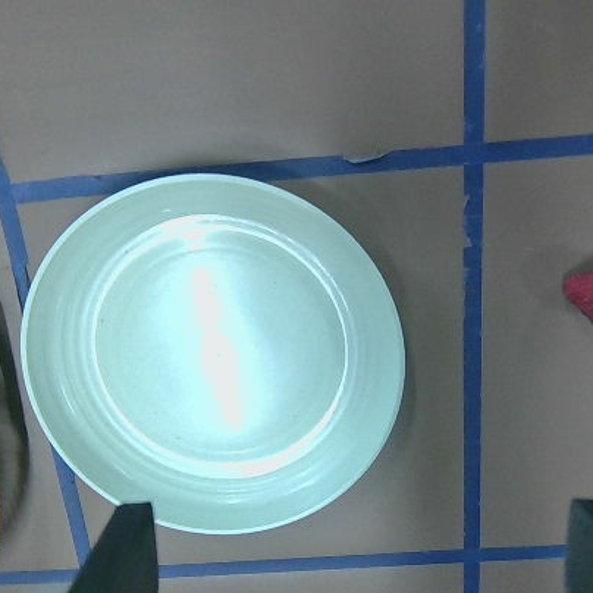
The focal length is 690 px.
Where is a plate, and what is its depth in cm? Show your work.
Pixel: (212, 353)
Edges: (21, 354), (405, 354)
Apparent span = 405 - 21 = 384 px
Actual span ~ 19.7 cm
Distance = focal length * actual span / apparent span = 690 * 19.7 / 384 = 35.4 cm
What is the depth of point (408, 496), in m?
0.40
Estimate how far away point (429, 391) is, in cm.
38.0
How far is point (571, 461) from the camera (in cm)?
39.3
